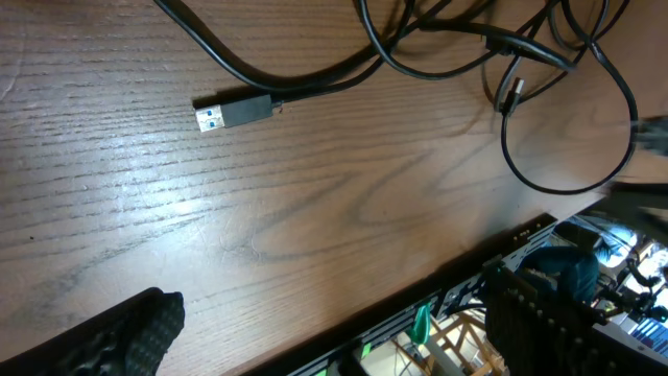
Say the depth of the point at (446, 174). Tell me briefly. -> Depth: 13.2 inches.
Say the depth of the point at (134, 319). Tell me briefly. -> 3.1 inches from the camera.
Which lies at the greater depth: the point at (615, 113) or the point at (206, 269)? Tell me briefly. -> The more distant is the point at (615, 113).
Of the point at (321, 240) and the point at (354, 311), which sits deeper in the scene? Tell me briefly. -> the point at (354, 311)
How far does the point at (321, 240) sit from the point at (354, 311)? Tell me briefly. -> Approximately 5.6 inches.
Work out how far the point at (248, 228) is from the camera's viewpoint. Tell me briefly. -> Maybe 9.0 inches.
